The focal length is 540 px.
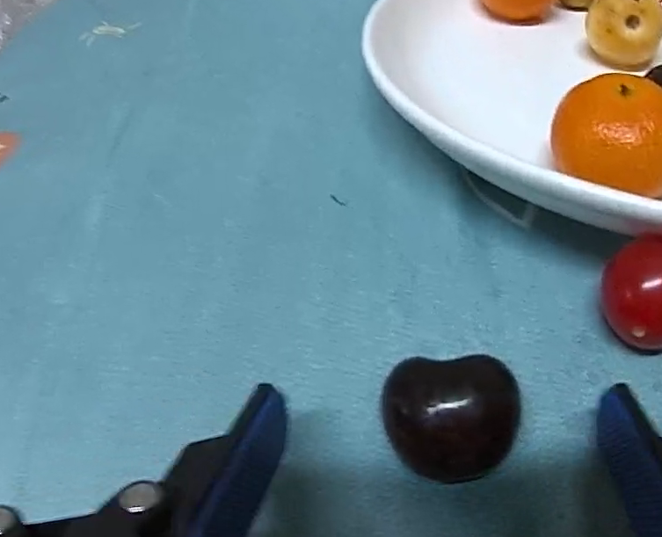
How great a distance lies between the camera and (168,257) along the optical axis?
0.19 metres

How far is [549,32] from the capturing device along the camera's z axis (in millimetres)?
239

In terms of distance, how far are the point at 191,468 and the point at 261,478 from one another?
1.8 centimetres

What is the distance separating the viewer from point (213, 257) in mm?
182

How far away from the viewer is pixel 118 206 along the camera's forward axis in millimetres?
211

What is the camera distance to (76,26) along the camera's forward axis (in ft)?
1.26

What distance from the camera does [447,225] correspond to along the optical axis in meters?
0.17

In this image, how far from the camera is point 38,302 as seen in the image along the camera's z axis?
7.28 inches

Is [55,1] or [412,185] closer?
[412,185]

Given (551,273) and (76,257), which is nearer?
(551,273)

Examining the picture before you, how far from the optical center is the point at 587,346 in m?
0.13

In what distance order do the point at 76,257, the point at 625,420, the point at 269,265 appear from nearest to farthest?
the point at 625,420
the point at 269,265
the point at 76,257

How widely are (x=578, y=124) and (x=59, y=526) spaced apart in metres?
0.16

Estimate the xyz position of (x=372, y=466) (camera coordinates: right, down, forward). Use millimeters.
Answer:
(9, 48, 126)

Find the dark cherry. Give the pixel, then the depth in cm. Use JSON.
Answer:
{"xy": [450, 417], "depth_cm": 11.0}

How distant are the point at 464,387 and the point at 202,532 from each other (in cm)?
6.4

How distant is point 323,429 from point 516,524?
0.05 m

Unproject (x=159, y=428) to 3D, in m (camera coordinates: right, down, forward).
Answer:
(-0.050, 0.045, 0.144)
